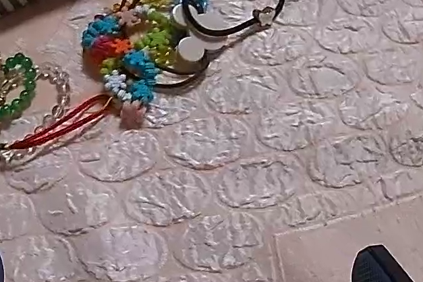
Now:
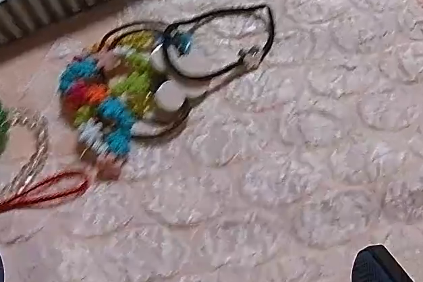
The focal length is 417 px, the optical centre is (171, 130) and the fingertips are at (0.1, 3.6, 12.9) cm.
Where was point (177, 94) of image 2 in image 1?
[197, 48]
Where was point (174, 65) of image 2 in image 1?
[194, 20]
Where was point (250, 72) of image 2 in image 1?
[263, 31]
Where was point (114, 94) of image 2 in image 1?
[137, 47]
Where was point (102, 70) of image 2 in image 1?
[123, 27]
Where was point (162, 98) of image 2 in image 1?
[182, 50]
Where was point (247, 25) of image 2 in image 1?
out of view
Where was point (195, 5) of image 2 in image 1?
out of view
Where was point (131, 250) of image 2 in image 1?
[155, 193]
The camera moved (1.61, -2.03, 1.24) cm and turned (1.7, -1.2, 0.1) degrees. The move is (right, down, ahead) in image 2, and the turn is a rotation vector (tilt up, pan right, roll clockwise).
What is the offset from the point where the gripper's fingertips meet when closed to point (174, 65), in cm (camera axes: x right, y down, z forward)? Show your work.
Match in image 1: (194, 20)
Lens distortion: small
With the camera's turn undone = (194, 20) rotated by (-1.7, 1.2, -0.1) degrees = (202, 33)
Disparity in y = 33 − 65 = -32 px
Pixels from centre = 33 − 130 = -97 px
Depth = (focal length × move down − pixels from centre × move ahead) / disparity = (417 × (-2.03) − (-97) × 1.24) / (-32) = (-846.51 − (-120.28)) / (-32) = -726.23 / (-32) = 22.7 cm
Right of the camera = (x − centre x) × depth / focal length = (174 − 171) × 22.7 / 417 = 0.2 cm
Down from the camera = (y − centre y) × depth / focal length = (65 − 130) × 22.7 / 417 = -3.5 cm
From the fingertips = (right, down, depth) − fingertips = (0.2, -3.5, 22.7) − (0.1, 3.6, 12.9) = (0.1, -7.1, 9.8) cm
Would closing now pinch that exact spot? no
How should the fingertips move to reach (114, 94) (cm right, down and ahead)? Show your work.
Match in image 1: (137, 47)
Lens distortion: small
With the camera's turn undone = (137, 47) rotated by (-1.7, 1.2, -0.1) degrees = (146, 60)
Disparity in y = 60 − 94 = -34 px
Pixels from centre = 60 − 130 = -70 px
Depth = (focal length × move down − pixels from centre × move ahead) / disparity = (417 × (-2.03) − (-70) × 1.24) / (-34) = (-846.51 − (-86.8)) / (-34) = -759.71 / (-34) = 22.3 cm
Right of the camera = (x − centre x) × depth / focal length = (114 − 171) × 22.3 / 417 = -3.0 cm
Down from the camera = (y − centre y) × depth / focal length = (94 − 130) × 22.3 / 417 = -1.9 cm
From the fingertips = (right, down, depth) − fingertips = (-3.0, -1.9, 22.3) − (0.1, 3.6, 12.9) = (-3.1, -5.5, 9.4) cm
Would closing now pinch that exact spot? no
